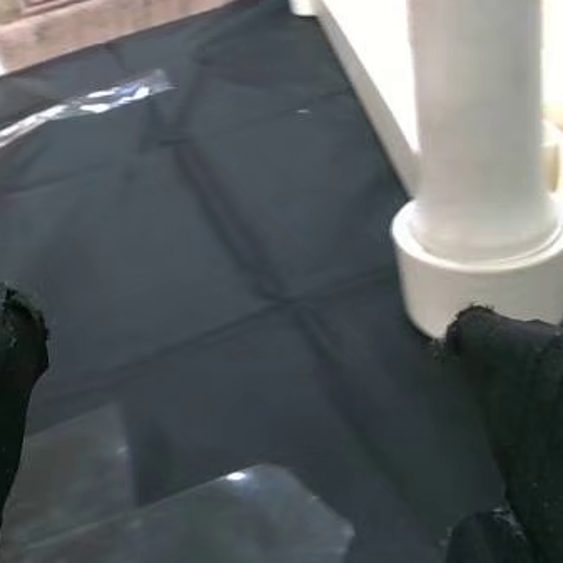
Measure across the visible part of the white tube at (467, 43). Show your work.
Real size ≈ 3.2 cm
Edges: (414, 45), (539, 41)
Size in the image = √((539 - 414)² + (45 - 41)²) = 125 px
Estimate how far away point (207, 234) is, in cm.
30.9
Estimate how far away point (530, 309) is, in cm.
21.2
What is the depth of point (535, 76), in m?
0.187
